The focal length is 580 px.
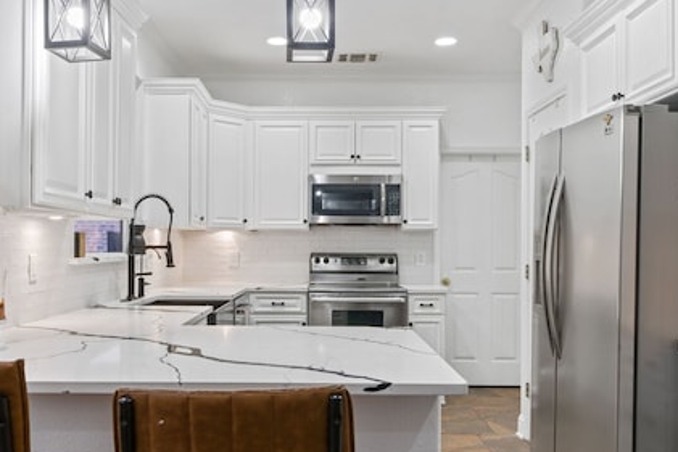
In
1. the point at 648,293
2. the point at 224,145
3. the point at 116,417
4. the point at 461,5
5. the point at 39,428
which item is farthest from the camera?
the point at 224,145

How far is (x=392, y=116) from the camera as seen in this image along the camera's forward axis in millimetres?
5093

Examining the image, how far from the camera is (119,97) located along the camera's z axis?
272cm

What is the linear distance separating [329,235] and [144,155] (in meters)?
1.86

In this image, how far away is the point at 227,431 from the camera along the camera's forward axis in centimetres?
109

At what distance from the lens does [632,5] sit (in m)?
2.61

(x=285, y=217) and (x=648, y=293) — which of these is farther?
(x=285, y=217)

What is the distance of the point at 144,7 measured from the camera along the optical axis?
3.88 metres

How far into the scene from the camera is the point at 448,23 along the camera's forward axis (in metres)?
4.24

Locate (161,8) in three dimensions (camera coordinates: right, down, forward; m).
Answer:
(-1.20, -1.46, 3.91)

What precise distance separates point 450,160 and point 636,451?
361 cm

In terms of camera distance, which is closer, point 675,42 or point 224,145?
point 675,42

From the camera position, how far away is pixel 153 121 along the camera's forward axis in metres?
4.17

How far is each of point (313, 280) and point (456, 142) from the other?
1.85 meters

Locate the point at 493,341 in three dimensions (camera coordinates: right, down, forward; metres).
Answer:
(1.41, 1.06, 5.40)

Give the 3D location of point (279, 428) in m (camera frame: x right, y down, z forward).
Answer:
(-0.12, 0.39, 1.11)

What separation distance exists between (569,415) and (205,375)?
184cm

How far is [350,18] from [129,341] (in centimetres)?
290

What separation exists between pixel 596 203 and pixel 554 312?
575mm

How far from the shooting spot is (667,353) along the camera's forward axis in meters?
2.26

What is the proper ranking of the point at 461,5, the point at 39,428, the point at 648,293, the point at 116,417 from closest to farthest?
the point at 116,417, the point at 39,428, the point at 648,293, the point at 461,5

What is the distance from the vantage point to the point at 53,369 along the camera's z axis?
1.55m
